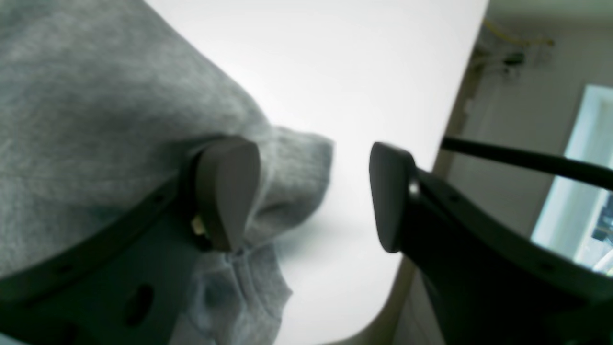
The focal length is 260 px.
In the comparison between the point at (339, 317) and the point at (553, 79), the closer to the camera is the point at (339, 317).
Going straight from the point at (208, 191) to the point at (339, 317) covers 19.3 cm.
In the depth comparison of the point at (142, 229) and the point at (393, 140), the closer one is the point at (142, 229).
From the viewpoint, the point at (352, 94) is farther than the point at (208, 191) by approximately 9.2 cm.
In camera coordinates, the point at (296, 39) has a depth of 14.7 cm.
